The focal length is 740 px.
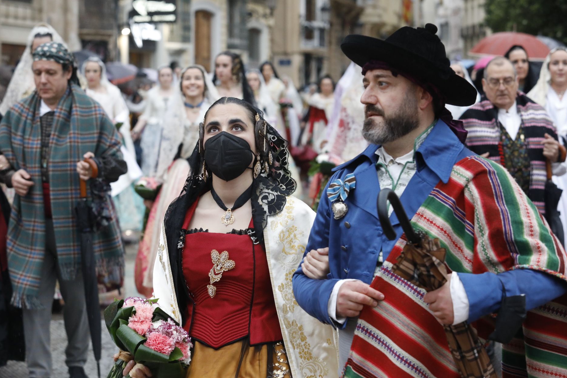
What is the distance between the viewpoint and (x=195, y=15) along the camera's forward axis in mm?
27197

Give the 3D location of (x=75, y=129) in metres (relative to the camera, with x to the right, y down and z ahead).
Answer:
(-1.44, -0.41, 5.13)

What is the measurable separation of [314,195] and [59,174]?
347 cm

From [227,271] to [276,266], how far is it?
21cm

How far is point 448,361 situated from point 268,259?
109cm

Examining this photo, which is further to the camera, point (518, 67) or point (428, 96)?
point (518, 67)

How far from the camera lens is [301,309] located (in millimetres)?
3295

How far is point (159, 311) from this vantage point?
3.20m

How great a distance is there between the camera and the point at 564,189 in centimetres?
639

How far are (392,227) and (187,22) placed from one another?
24325 mm

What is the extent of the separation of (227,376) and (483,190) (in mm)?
1354

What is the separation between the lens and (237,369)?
314 centimetres

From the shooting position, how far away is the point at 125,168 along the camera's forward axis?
205 inches

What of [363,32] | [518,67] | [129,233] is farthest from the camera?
[363,32]

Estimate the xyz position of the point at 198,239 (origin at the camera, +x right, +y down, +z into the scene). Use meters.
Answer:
(-0.38, 0.23, 3.35)

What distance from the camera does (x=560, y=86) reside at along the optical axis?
6.90 meters

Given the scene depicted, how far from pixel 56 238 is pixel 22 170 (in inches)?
20.0

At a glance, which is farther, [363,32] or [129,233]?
[363,32]

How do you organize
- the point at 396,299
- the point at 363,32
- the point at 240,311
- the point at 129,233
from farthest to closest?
the point at 363,32
the point at 129,233
the point at 240,311
the point at 396,299

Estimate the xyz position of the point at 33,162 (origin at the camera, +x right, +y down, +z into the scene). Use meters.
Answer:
(-1.70, -0.18, 5.07)

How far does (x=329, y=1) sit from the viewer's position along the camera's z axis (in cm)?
4276

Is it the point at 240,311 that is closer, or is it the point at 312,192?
the point at 240,311

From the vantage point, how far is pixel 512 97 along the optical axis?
5.40 metres
